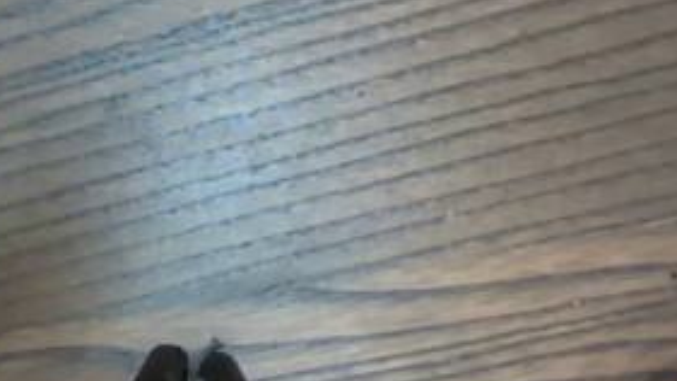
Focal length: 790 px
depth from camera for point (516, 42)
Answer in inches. Maybe 9.7 inches.
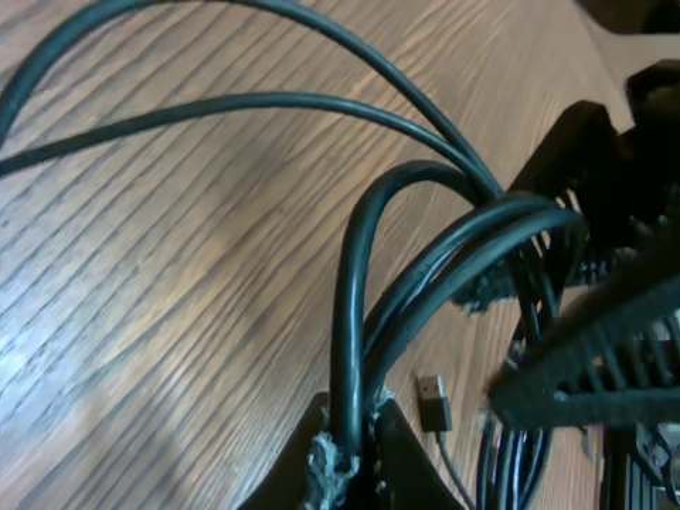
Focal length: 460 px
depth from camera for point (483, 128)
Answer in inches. Maybe 15.6 inches.
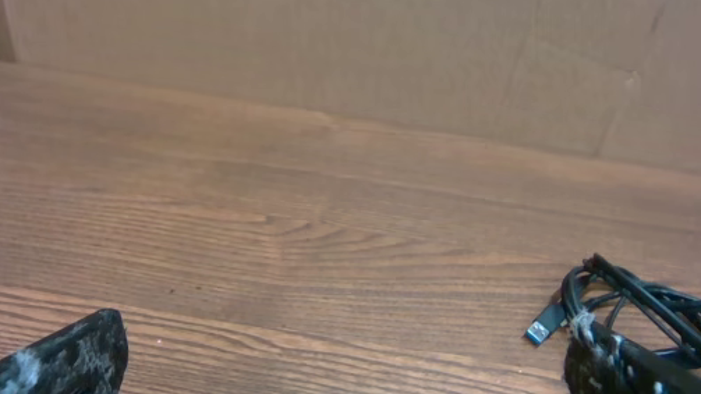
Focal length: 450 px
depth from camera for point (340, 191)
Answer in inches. Maybe 17.8 inches.
